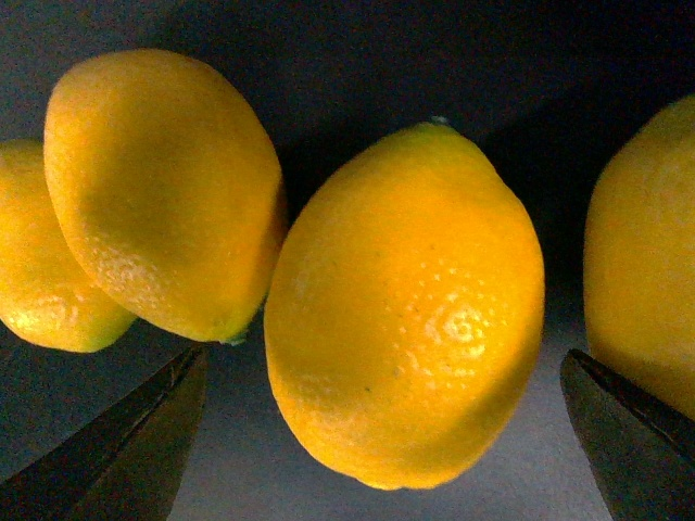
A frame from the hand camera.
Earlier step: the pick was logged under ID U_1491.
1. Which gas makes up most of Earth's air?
Nitrogen
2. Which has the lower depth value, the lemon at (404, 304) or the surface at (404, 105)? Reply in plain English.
the lemon at (404, 304)
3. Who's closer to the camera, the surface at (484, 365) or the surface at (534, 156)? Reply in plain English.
The surface at (484, 365) is the nearer one.
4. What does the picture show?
Several yellow, lemon-like fruits rest on a dark surface, with black gripper fingers at the lower left and right.
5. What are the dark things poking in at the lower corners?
The gripper's fingers
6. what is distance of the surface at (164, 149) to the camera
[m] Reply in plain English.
Estimated at 0.100 m.
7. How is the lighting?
The lighting is dim and uneven, with a dark background and deep shadows.
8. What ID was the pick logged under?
The pick was logged under ID U_1491.
